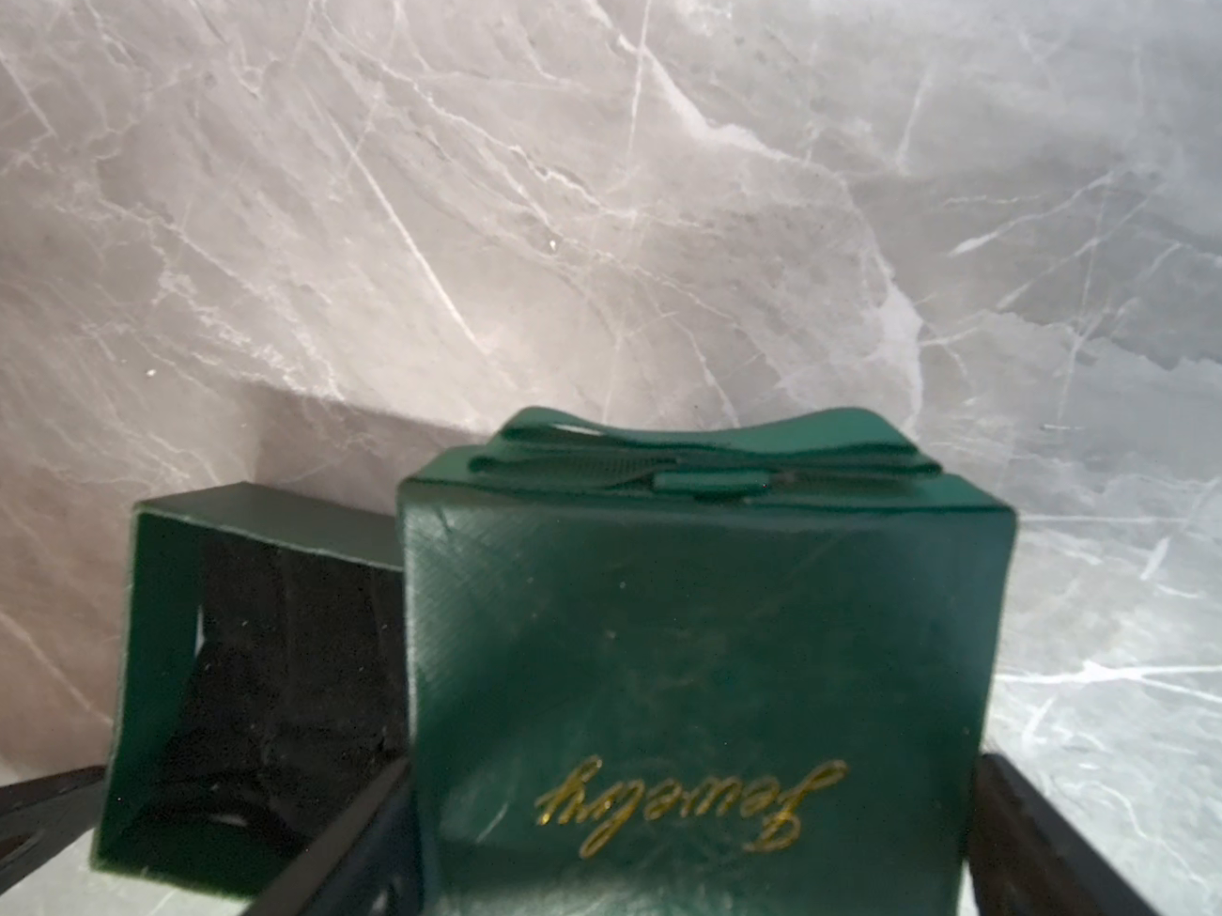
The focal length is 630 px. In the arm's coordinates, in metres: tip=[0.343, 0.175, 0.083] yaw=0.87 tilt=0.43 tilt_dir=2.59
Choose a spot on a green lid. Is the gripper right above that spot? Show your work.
Green lid: at (696, 641)
Spot straight below the gripper: (702, 791)
Gap right in the picture ~ -0.001 m
Gap up in the picture ~ 0.023 m
Picture right, in the arm's axes = (cos(yaw), sin(yaw)) = (cos(0.87), sin(0.87)) = (0.645, 0.764)
Picture up, in the arm's axes = (-sin(yaw), cos(yaw)) = (-0.764, 0.645)
Move = gap right * picture right + gap up * picture up = -0.001 * (0.645, 0.764) + 0.023 * (-0.764, 0.645) = (-0.018, 0.014) m
Target = tip + move = (0.343, 0.175) + (-0.018, 0.014) = (0.325, 0.189) m
Distance to move = sqrt((-0.018)**2 + 0.014**2) = 0.023 m
Lined up (within 0.02 m)? 0.023 >= 0.02, so no
